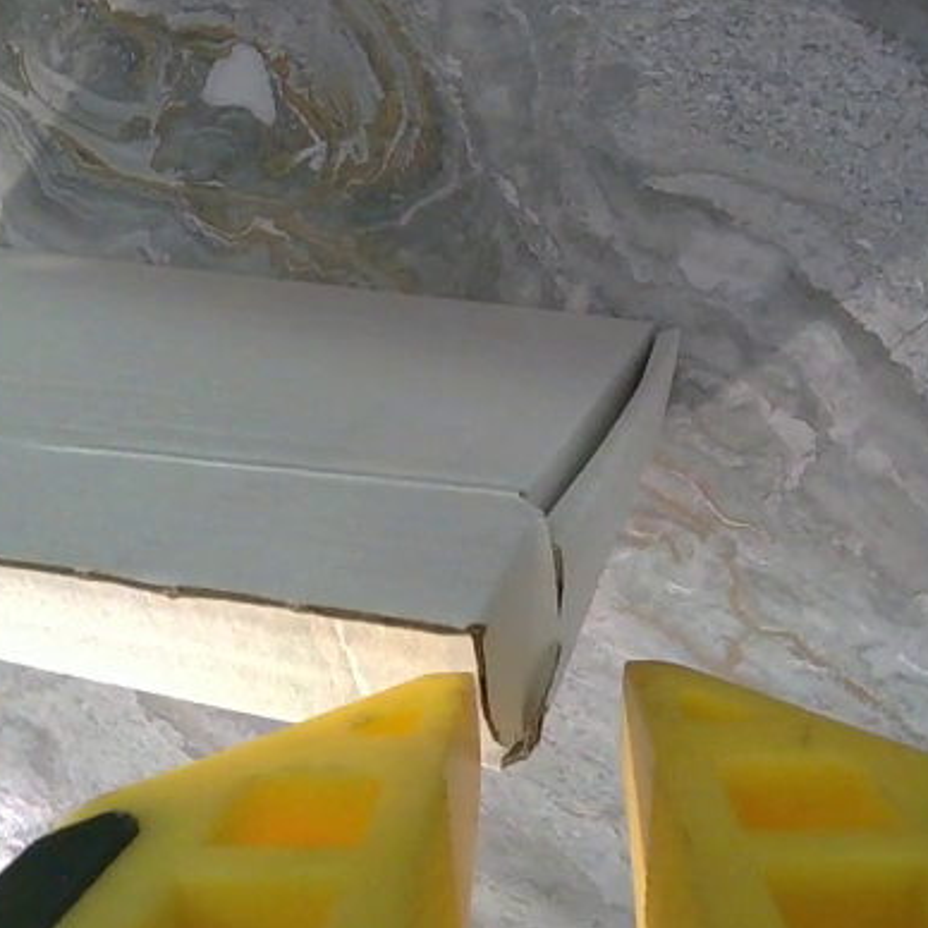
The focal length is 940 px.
### Please say whether the paper box near column 116, row 508 lies to the right of the robot's hand. Answer yes or no.
No

### How far does the hand need to go straight ahead to be even with the paper box near column 116, row 508?
22 mm

